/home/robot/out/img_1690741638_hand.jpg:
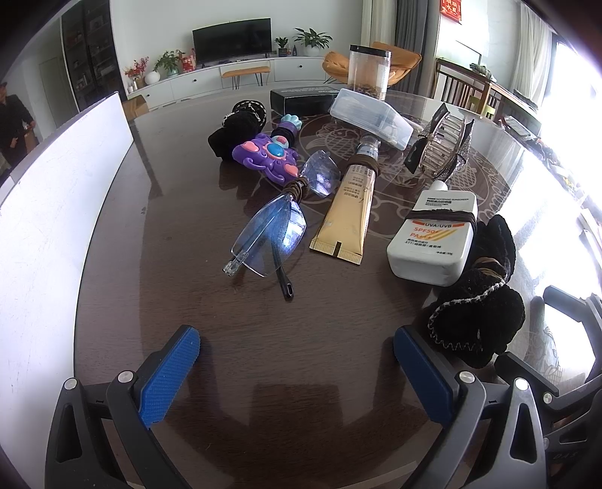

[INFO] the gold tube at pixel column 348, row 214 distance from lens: 0.153 m
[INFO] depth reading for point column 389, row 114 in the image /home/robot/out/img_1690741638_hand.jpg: 0.170 m
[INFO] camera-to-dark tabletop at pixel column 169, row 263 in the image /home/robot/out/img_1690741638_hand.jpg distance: 0.143 m
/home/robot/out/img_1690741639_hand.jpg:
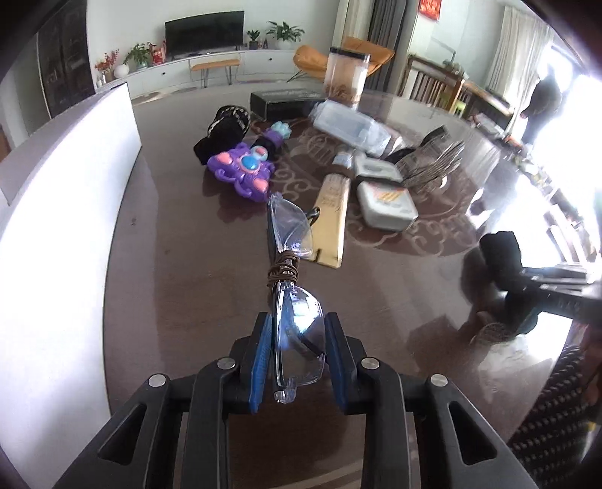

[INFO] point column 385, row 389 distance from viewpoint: 0.063 m
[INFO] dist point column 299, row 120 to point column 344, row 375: 0.335 m
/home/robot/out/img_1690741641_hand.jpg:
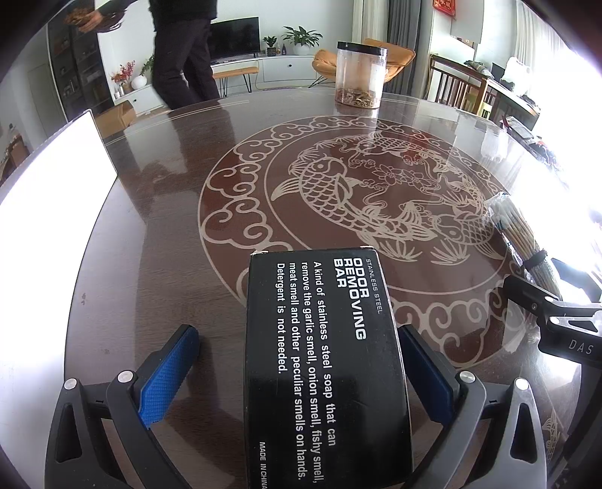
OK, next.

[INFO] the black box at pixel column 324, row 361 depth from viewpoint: 0.075 m
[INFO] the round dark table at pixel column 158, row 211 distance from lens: 0.173 m
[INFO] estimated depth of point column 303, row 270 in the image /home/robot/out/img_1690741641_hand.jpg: 0.096 m
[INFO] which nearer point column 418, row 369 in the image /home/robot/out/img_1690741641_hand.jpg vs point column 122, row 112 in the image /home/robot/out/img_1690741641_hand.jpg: point column 418, row 369 in the image /home/robot/out/img_1690741641_hand.jpg
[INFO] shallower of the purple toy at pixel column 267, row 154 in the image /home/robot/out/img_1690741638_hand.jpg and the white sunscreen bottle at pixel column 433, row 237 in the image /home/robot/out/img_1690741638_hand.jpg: the white sunscreen bottle
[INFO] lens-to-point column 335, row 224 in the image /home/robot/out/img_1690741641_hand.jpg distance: 0.159 m
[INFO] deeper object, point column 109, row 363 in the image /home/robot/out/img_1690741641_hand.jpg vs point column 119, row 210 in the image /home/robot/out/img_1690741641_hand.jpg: point column 119, row 210 in the image /home/robot/out/img_1690741641_hand.jpg
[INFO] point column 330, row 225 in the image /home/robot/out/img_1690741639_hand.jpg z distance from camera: 0.172 m
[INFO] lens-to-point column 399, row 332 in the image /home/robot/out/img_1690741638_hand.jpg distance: 0.103 m
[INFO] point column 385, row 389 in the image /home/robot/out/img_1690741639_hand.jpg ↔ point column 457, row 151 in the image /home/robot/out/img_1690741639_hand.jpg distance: 0.244 m
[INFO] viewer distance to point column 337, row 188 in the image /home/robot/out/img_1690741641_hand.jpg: 0.183 m
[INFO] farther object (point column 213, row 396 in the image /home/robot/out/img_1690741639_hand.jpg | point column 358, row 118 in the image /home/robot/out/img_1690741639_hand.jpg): point column 358, row 118 in the image /home/robot/out/img_1690741639_hand.jpg
